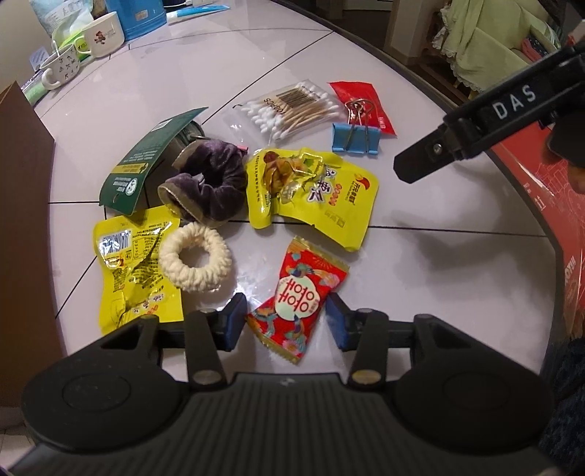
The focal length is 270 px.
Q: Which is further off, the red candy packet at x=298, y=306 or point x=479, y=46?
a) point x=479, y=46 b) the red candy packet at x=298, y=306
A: a)
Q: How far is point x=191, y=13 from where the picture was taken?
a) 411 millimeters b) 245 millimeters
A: a)
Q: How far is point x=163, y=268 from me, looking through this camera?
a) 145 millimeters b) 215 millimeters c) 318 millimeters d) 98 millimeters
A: a)
